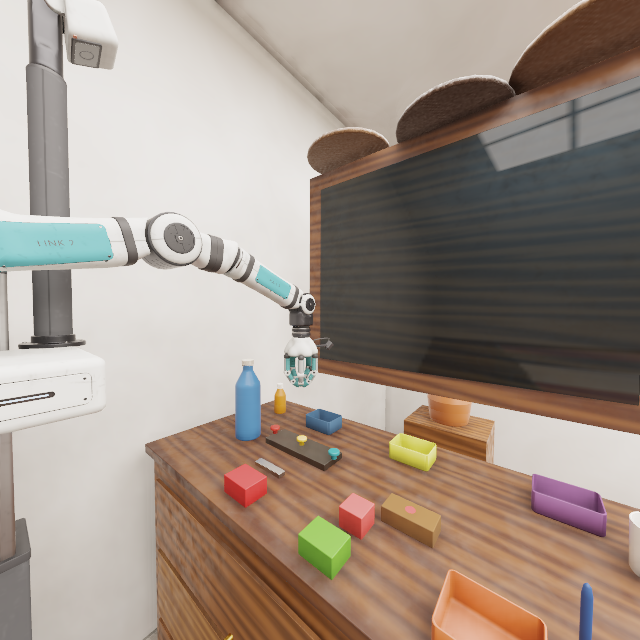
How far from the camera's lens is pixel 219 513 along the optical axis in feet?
2.045

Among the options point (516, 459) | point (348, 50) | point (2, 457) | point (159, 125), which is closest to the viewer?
point (2, 457)

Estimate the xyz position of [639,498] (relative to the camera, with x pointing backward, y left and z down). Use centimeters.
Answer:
(-161.4, -192.2, 107.4)

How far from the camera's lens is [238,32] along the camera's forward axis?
127.5cm

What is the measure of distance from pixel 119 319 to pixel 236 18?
1474 mm

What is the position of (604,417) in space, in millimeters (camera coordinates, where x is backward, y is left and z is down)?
(-666, -706, 242)

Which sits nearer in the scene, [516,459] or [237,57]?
[237,57]

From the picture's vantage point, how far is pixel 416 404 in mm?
2448

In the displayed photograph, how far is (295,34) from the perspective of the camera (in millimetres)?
1324

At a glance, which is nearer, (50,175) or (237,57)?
(50,175)

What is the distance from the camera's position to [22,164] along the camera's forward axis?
75.6 centimetres

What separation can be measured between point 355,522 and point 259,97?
1.806 metres

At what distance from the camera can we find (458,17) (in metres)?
1.244

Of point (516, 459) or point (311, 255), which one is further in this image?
point (516, 459)

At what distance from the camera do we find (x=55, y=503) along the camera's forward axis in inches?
32.58

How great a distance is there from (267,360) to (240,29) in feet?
5.328

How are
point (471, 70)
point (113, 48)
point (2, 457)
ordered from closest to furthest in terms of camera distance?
1. point (2, 457)
2. point (113, 48)
3. point (471, 70)

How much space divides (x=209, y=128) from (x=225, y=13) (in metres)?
0.559

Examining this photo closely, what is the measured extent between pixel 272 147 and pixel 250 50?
42.9 centimetres

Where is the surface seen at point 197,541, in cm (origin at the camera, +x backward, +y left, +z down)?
(-71.3, 32.6, 58.9)

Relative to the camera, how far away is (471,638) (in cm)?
37.5

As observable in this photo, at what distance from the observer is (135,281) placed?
97.6cm

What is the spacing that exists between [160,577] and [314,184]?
1590 millimetres
